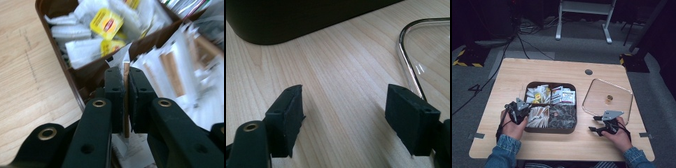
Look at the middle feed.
Prompt: What is the depth value of the point at (265, 40) in millimeters?
Response: 132 millimetres.

Prompt: Please determine whether the point at (235, 71) is closer to the camera than the point at (444, 12). Yes or no?
Response: Yes.

Prompt: Give me the range from the camera to the point at (385, 79). Report lengths in millimeters.
Response: 123 millimetres.

